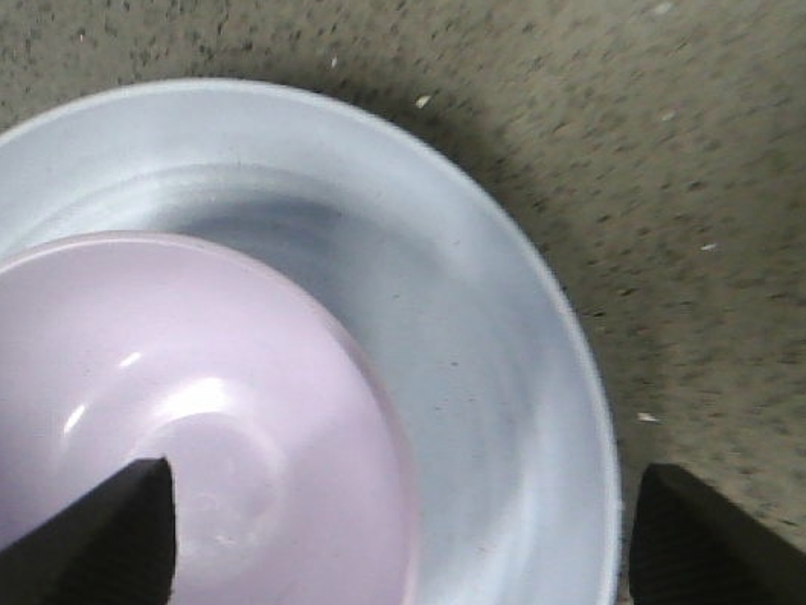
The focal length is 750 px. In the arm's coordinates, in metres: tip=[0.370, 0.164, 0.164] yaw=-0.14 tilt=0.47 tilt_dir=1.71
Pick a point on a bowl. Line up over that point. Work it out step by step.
Bowl: pixel (95, 352)
Going straight down, the gripper lands at: (449, 465)
Error right in the picture ≈ -0.101 m
Error up in the picture ≈ 0.029 m
Picture right, in the arm's axes = (cos(yaw), sin(yaw)) = (cos(-0.14), sin(-0.14)) = (0.990, -0.140)
Picture up, in the arm's axes = (-sin(yaw), cos(yaw)) = (0.140, 0.990)
Move = error right * picture right + error up * picture up = -0.101 * (0.990, -0.140) + 0.029 * (0.140, 0.990) = (-0.096, 0.043) m
New position = tip + move = (0.370, 0.164) + (-0.096, 0.043) = (0.274, 0.207) m
Length of the move = sqrt((-0.096)^2 + 0.043^2) = 0.105 m
Lined up before the move (within 0.02 m)? 0.105 >= 0.02, so no
